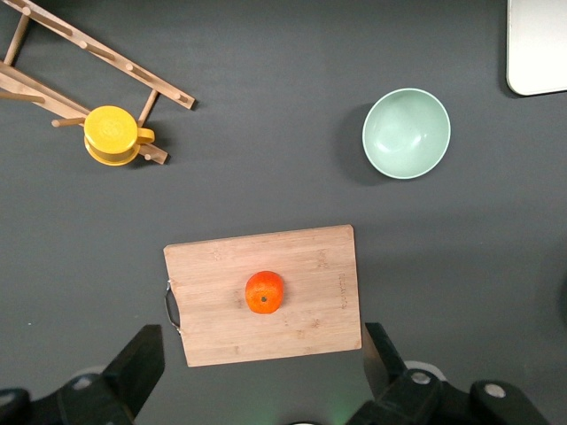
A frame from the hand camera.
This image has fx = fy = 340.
right of the claw: the orange at pixel (264, 287)?
No
How far forward until the jaws are level with the orange at pixel (264, 287) in centimetres?
Around 38.5 centimeters
